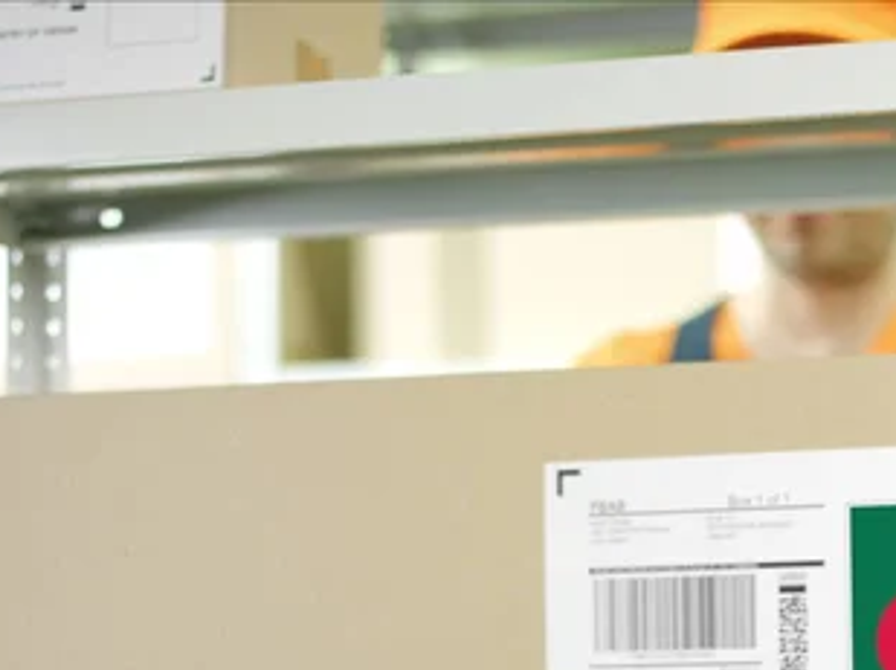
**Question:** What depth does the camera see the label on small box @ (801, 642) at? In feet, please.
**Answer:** ~5.2 ft

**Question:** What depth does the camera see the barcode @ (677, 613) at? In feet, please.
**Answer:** ~5.3 ft

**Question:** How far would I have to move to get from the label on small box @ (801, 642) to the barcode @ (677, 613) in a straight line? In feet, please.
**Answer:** ~0.2 ft

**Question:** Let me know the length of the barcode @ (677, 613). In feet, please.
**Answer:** ~0.2 ft

